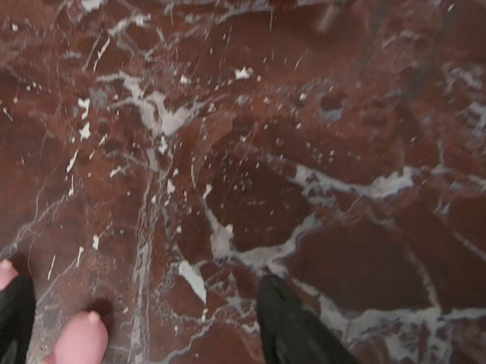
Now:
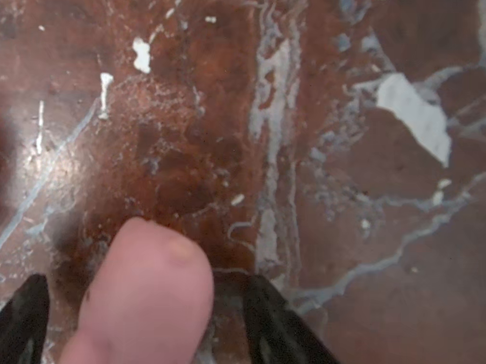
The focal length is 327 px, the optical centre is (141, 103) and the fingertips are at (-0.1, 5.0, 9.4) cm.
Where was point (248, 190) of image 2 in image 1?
[130, 306]
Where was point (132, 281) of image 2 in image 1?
[75, 330]
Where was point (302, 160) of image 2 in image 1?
[151, 294]
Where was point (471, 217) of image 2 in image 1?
[216, 329]
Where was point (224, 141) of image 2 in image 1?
[122, 282]
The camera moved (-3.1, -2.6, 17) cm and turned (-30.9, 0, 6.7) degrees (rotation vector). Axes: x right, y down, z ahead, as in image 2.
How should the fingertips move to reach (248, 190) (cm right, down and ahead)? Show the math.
Same point in image 1: (130, 306)
Lens distortion: small
Without the rotation = (130, 306) rotated by (30.9, 0, -6.7) degrees = (142, 109)
Disparity in x = 142 - 248 = -106 px
Pixels from centre = 142 - 141 = 1 px
Depth = (focal length * move right - pixels from centre * move ahead) / disparity = (327 * (-3.1) - 1 * 17) / (-106) = (-1013.7 - 17) / (-106) = -1030.7 / (-106) = 9.7 cm
Right of the camera ~ 3.2 cm
Down from the camera ~ 2.4 cm
From the fingertips = (right, down, depth) - fingertips = (3.2, 2.4, 9.7) - (-0.1, 5.0, 9.4) = (3.3, -2.6, 0.3) cm
Between the fingers? no
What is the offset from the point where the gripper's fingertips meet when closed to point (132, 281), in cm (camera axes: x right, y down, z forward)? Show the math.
Same point in image 1: (75, 330)
Lens distortion: small, but non-square pixels can throw off triangulation
Depth ~ 7.8 cm
Right of the camera ~ -0.2 cm
Down from the camera ~ 4.0 cm
From the fingertips = (right, down, depth) - fingertips = (-0.2, 4.0, 7.8) - (-0.1, 5.0, 9.4) = (-0.1, -1.0, -1.6) cm
Between the fingers? maybe
